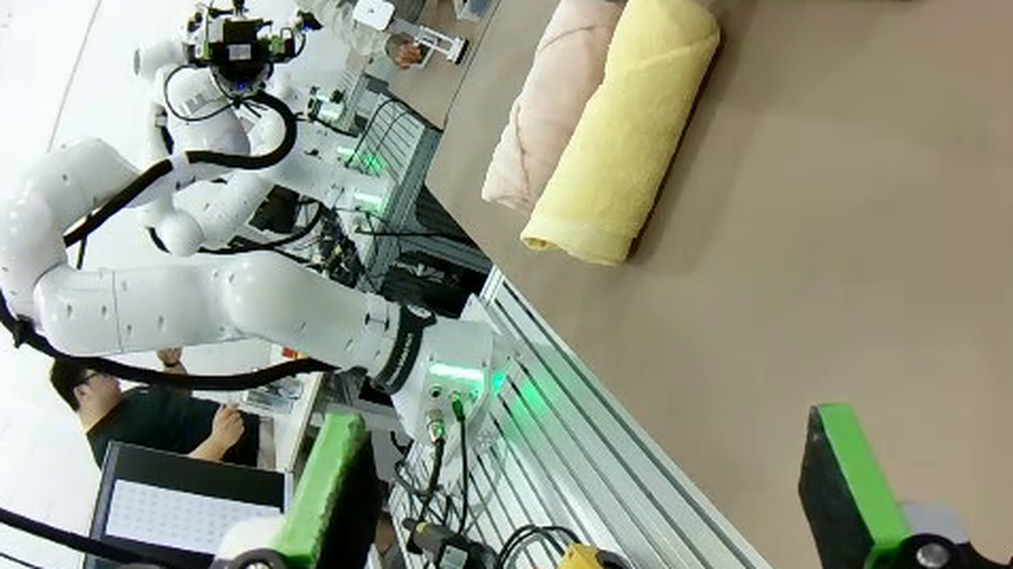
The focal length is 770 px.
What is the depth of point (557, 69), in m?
0.70
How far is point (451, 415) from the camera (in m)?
1.03
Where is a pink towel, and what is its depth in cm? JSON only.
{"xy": [570, 56], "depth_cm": 69.6}
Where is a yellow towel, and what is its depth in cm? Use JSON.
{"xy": [593, 204], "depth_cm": 55.9}
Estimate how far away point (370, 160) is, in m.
2.59
